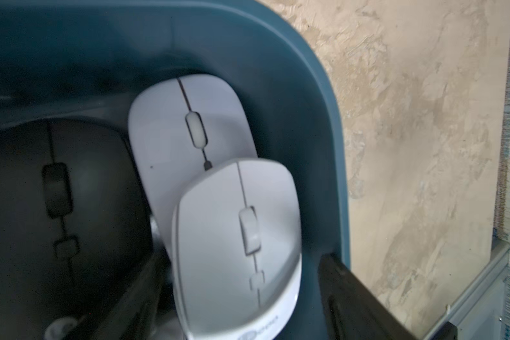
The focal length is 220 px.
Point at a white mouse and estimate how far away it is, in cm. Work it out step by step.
Position in the image: (189, 131)
Edges: (140, 178), (252, 139)
Size in pixels = sqrt((252 - 140)**2 + (178 - 139)**2) = 119 px
True size ~ 5.0 cm
Distance = focal length * true size / size in pixels = 220 * 5.0 / 119 = 9.2 cm
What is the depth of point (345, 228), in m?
0.086
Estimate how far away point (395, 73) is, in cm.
18.3
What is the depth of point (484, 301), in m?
0.362
